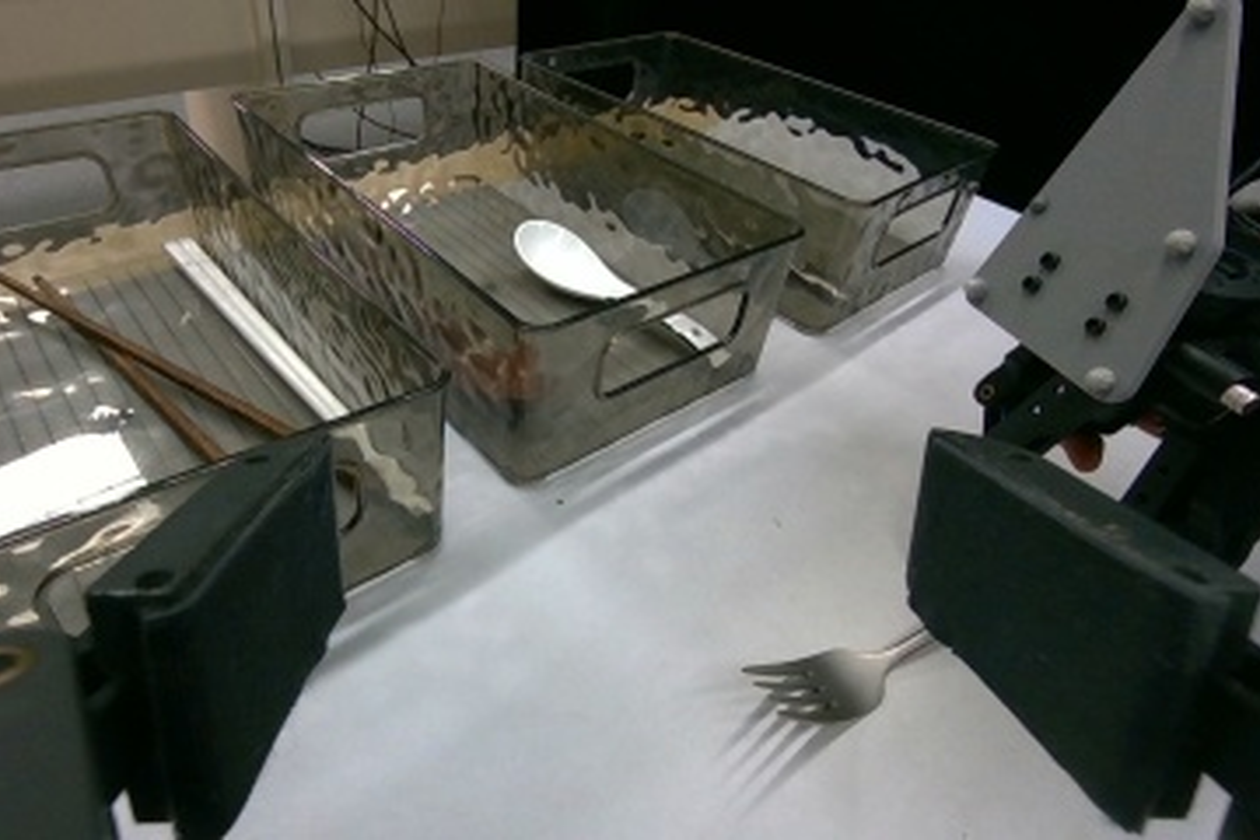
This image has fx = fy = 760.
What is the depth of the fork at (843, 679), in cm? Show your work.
Actual size ≈ 2.0 cm
Opposite edges: (837, 650), (851, 715)
Size in pixels = √((851 − 837)² + (715 − 650)²) = 66 px
Depth = focal length × actual size / size in pixels = 760 × 2.0 / 66 = 23.0 cm
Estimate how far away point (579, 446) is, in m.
0.306
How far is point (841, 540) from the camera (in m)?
0.296
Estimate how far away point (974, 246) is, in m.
0.505
